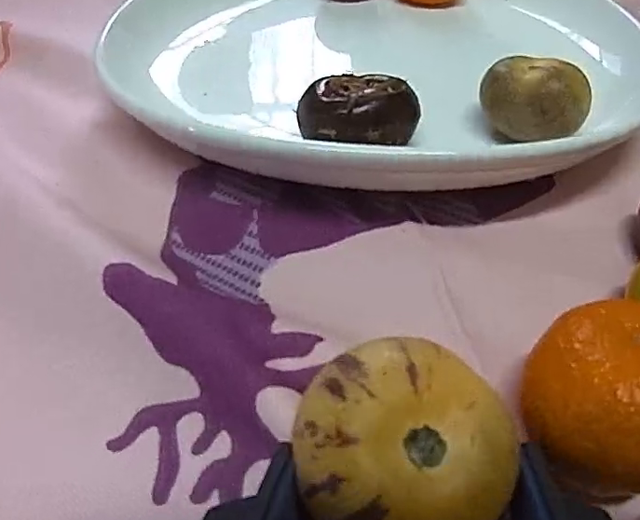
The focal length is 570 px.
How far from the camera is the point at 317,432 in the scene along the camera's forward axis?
4.02 inches

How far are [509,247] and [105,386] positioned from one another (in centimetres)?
12.7

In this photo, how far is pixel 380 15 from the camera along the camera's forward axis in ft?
0.966

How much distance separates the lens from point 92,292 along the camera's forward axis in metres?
0.156

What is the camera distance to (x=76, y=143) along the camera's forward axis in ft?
0.737

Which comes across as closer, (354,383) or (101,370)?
(354,383)

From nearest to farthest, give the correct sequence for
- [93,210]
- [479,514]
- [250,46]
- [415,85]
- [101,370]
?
[479,514], [101,370], [93,210], [415,85], [250,46]

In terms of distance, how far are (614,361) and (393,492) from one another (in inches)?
2.07

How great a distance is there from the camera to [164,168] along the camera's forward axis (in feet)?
0.672

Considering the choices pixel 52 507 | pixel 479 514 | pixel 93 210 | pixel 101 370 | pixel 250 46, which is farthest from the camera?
pixel 250 46

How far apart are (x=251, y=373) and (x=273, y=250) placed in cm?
5.0

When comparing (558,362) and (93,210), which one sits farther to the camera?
(93,210)

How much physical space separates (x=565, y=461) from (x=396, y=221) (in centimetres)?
9.5

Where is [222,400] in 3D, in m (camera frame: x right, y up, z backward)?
(-0.024, -0.033, -0.133)

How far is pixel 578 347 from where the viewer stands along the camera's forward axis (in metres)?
0.109

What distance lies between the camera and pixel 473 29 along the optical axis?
0.284 meters

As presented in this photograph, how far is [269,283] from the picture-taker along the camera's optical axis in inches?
6.59

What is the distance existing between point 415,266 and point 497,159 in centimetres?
3.9

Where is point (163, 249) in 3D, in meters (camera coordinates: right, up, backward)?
(-0.050, 0.004, -0.179)

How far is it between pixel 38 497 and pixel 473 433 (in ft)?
0.349

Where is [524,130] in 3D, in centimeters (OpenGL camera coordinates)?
(7.1, 4.7, -19.1)

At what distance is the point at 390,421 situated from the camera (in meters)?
0.099

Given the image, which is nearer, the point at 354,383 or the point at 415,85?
the point at 354,383
